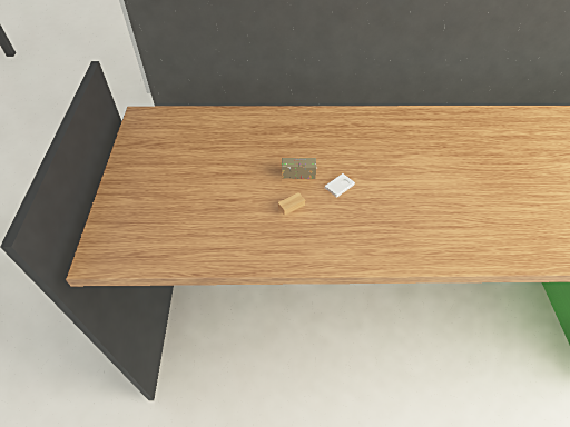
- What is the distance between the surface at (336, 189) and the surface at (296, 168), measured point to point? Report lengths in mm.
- about 106 mm
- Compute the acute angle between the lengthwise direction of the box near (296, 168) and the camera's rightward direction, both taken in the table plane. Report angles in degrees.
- about 0°
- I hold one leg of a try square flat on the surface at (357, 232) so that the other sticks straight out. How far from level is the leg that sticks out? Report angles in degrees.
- about 90°
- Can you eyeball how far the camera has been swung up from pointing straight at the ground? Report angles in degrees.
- about 38°
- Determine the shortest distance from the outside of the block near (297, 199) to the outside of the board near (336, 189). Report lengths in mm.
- about 69 mm
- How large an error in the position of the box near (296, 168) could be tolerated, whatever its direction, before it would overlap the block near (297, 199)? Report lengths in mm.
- about 60 mm
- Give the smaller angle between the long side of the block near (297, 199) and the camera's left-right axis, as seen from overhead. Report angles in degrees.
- about 32°
